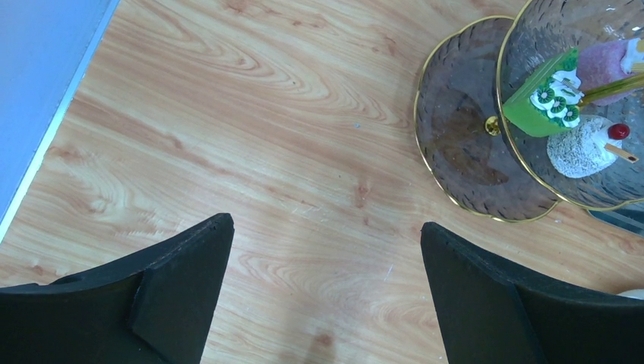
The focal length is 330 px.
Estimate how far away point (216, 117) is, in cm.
35.8
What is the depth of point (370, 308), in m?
0.379
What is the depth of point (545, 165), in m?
0.286
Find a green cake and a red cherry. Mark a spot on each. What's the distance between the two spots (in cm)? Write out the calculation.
Green cake: at (540, 109), depth ≈ 25.5 cm
Red cherry: at (618, 130), depth ≈ 26.1 cm
Gap in the image plane ≈ 7.0 cm
Depth gap = 26.1 − 25.5 = 0.6 cm
Total distance = √(gap in the image plane² + depth gap²) = √(7.0² + 0.6²) = 7.0 cm
